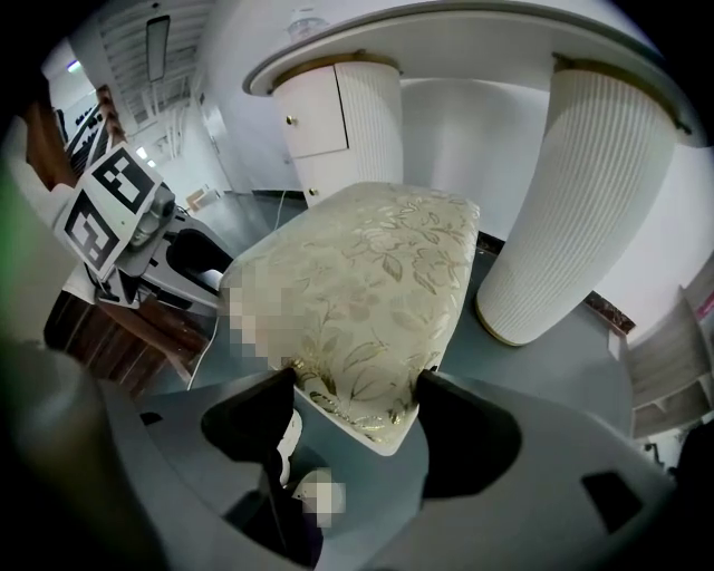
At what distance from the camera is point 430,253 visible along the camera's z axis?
118 mm

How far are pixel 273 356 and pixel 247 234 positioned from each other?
4.826ft

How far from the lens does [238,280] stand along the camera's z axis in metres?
0.135

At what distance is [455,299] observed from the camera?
0.102 meters

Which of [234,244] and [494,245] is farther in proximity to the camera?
[234,244]

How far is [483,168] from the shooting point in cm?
50.3

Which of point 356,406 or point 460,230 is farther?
point 460,230

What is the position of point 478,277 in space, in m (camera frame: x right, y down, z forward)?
(0.529, -0.049, 0.632)

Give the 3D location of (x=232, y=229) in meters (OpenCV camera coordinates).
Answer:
(-1.211, -0.586, 1.401)

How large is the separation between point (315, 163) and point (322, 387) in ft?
1.730

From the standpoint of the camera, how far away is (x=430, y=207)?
0.149 meters

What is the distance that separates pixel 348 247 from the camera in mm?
130

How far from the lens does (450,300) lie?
0.330 feet

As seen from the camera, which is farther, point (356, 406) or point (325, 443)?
point (325, 443)

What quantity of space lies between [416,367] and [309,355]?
0.191 feet

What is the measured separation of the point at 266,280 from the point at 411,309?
4.24 inches

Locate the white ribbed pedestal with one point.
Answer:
[569,212]

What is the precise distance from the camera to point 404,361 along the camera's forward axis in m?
0.079
